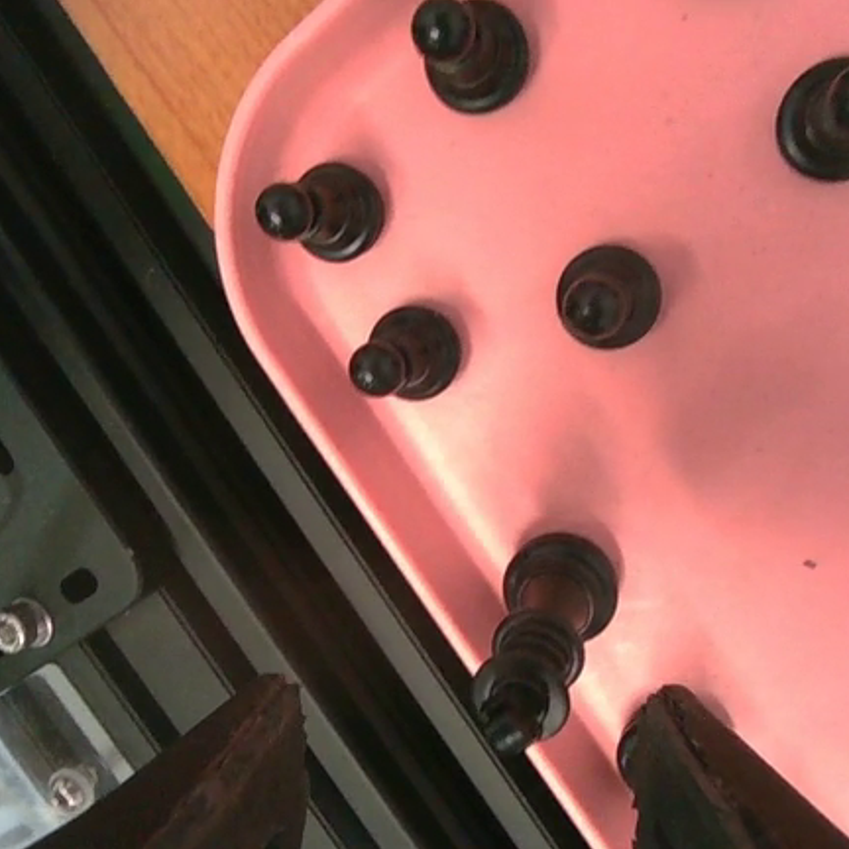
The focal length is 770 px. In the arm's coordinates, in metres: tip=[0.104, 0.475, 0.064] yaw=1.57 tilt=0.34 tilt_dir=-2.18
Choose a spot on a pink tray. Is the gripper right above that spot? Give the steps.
Pink tray: at (832, 470)
Going straight down, the gripper lands at: (480, 716)
Offset right in the picture ≈ 0.044 m
Offset up in the picture ≈ 0.024 m
Picture right, in the arm's axes = (cos(yaw), sin(yaw)) = (cos(1.57), sin(1.57)) = (0.001, 1.000)
Picture up, in the arm's axes = (-sin(yaw), cos(yaw)) = (-1.000, 0.001)
Move = offset right × picture right + offset up × picture up = 0.044 × (0.001, 1.000) + 0.024 × (-1.000, 0.001) = (-0.024, 0.044) m
New position = tip + move = (0.104, 0.475) + (-0.024, 0.044) = (0.080, 0.519) m
Length of the move = √((-0.024)² + 0.044²) = 0.050 m
Lined up (within 0.02 m)? 0.050 ≥ 0.02, so no
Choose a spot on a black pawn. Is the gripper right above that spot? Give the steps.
Black pawn: at (331, 211)
Going straight down, the gripper lands at: (480, 716)
Offset right in the picture ≈ -0.033 m
Offset up in the picture ≈ 0.063 m
Picture right, in the arm's axes = (cos(yaw), sin(yaw)) = (cos(1.57), sin(1.57)) = (0.001, 1.000)
Picture up, in the arm's axes = (-sin(yaw), cos(yaw)) = (-1.000, 0.001)
Move = offset right × picture right + offset up × picture up = -0.033 × (0.001, 1.000) + 0.063 × (-1.000, 0.001) = (-0.063, -0.033) m
New position = tip + move = (0.104, 0.475) + (-0.063, -0.033) = (0.041, 0.442) m
Length of the move = √((-0.063)² + (-0.033)²) = 0.071 m
Lined up (within 0.02 m)? 0.071 ≥ 0.02, so no
